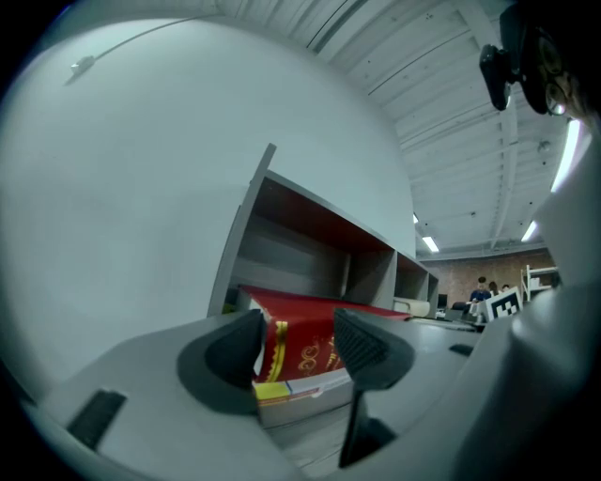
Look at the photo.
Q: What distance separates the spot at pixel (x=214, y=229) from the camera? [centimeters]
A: The z-distance from the camera to the spot at pixel (x=214, y=229) is 24.0 centimeters.
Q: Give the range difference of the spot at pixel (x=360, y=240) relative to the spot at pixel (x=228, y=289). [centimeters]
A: The additional distance from the camera to the spot at pixel (x=360, y=240), beyond the spot at pixel (x=228, y=289), is 4.6 centimeters.
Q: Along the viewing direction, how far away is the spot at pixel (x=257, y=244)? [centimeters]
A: The spot at pixel (x=257, y=244) lies at roughly 26.7 centimeters from the camera.
